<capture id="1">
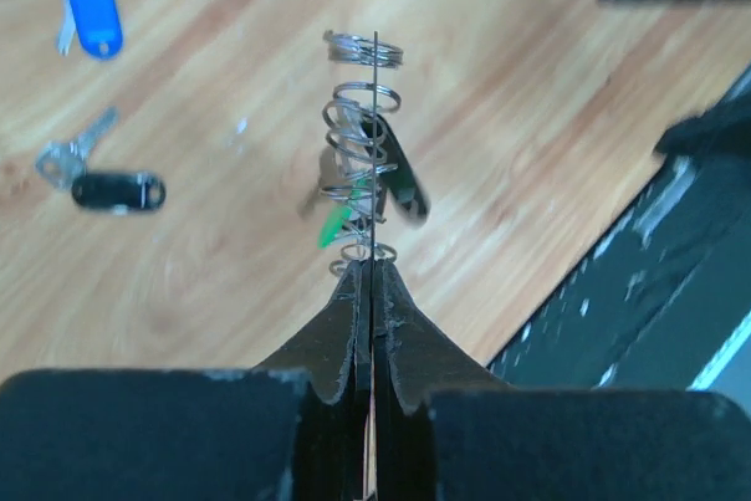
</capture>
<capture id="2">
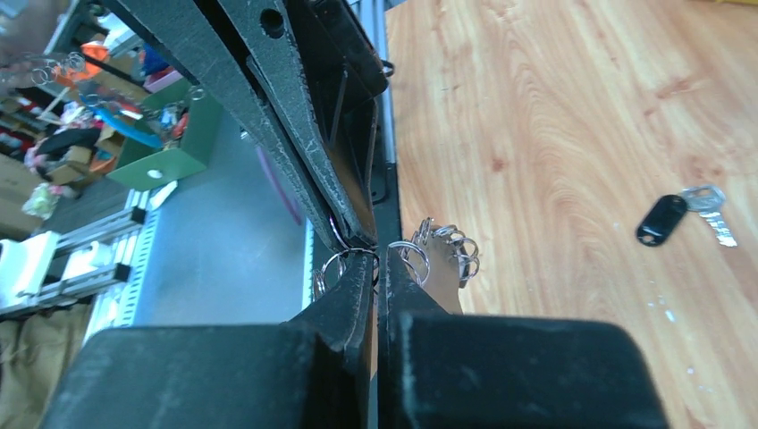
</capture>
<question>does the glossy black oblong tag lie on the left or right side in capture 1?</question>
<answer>Left.</answer>
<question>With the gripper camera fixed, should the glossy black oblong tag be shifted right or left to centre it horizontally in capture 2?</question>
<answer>Left.</answer>
